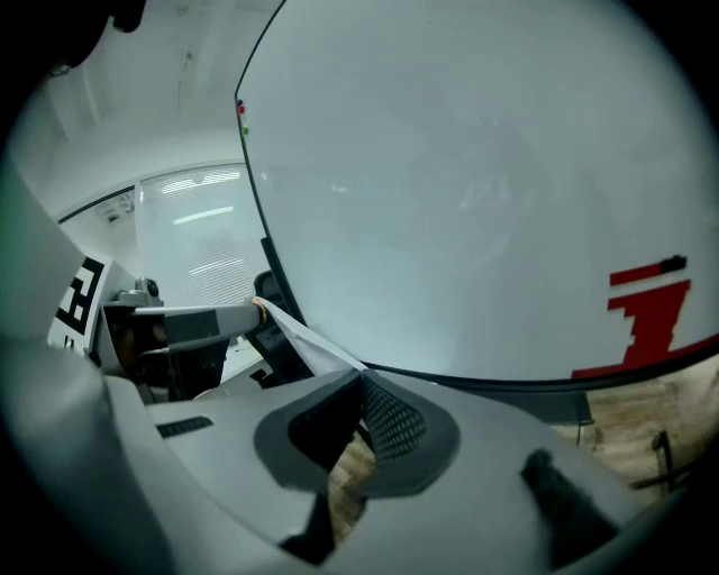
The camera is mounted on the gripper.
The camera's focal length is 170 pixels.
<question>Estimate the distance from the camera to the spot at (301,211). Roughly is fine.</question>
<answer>0.26 m</answer>
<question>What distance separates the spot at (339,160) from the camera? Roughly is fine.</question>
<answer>0.17 m</answer>
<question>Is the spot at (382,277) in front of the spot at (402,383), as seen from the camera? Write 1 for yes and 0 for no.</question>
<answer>0</answer>
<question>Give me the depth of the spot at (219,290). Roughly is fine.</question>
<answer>1.16 m</answer>
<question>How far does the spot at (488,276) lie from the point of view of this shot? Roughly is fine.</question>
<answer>0.12 m</answer>
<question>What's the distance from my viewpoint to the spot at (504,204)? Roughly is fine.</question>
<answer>0.09 m</answer>
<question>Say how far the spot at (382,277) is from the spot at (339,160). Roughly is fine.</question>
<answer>0.15 m</answer>
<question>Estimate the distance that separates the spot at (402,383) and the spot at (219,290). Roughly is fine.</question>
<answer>1.61 m</answer>
